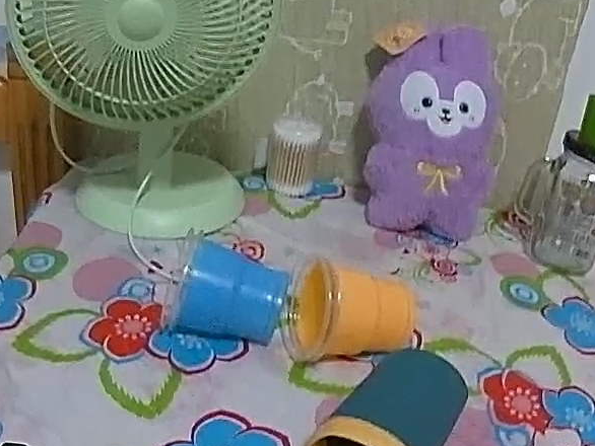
[request] When the blue cup @ (224, 291) is pulled away from the orange cup @ (342, 309), which side of the blue cup @ (224, 291) goes first, left or right?
A. right
B. left
[reply] B.
[request] Sweeping a vertical line from the image's left edge toward its right, would it reach the orange cup @ (342, 309) before the blue cup @ (224, 291)?
A. no
B. yes
[reply] A.
